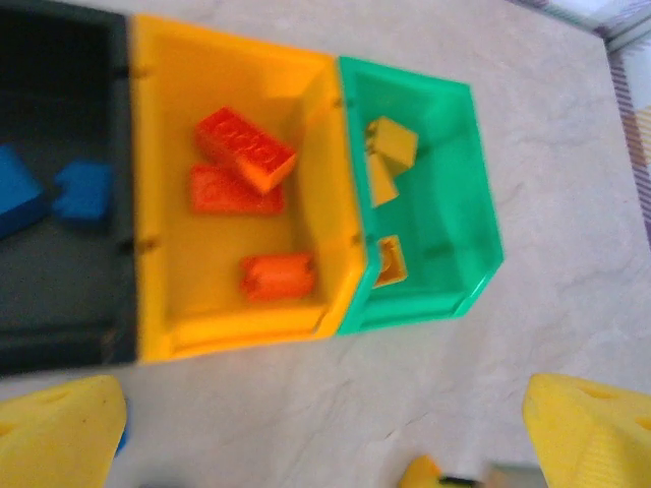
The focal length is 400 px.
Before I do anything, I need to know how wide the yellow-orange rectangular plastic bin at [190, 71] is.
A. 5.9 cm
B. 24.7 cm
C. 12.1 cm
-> C. 12.1 cm
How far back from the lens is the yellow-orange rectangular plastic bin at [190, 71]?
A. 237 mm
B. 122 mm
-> A. 237 mm
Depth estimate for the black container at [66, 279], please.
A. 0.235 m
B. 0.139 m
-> A. 0.235 m
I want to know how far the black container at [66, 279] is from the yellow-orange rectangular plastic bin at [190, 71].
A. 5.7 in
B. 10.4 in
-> A. 5.7 in
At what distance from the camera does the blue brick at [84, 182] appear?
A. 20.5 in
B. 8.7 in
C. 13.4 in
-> B. 8.7 in
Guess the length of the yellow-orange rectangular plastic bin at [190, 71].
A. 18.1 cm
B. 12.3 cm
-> A. 18.1 cm
